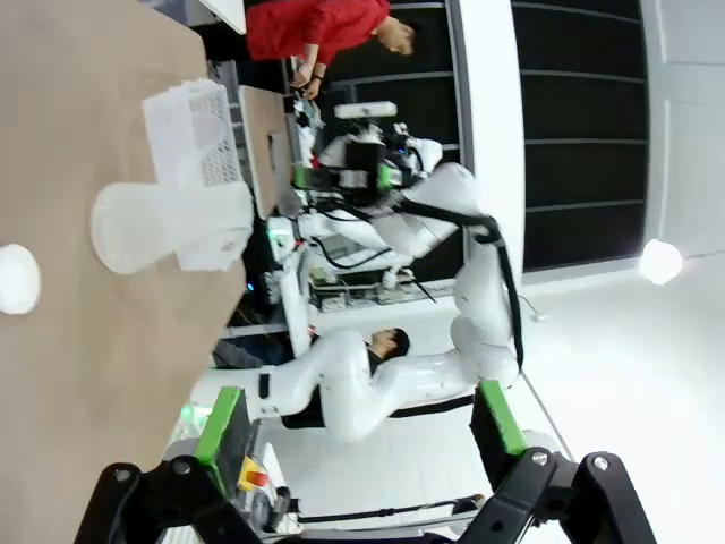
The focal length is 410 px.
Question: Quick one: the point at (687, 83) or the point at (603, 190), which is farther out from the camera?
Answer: It's the point at (603, 190).

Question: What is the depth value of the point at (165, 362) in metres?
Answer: It's roughly 0.50 metres from the lens.

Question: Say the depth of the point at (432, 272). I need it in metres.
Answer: Depth: 5.15 metres.

